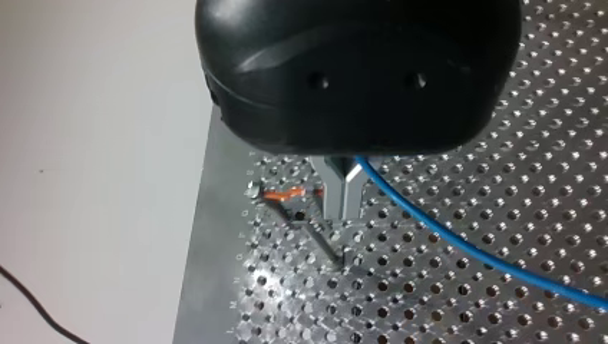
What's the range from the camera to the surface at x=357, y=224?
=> 36.9 centimeters.
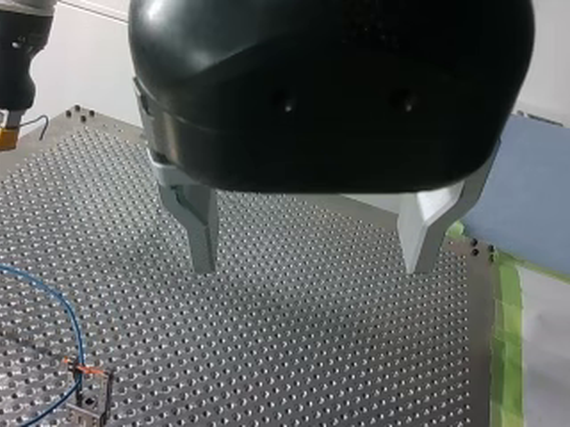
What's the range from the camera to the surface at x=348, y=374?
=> 64.5 centimeters.
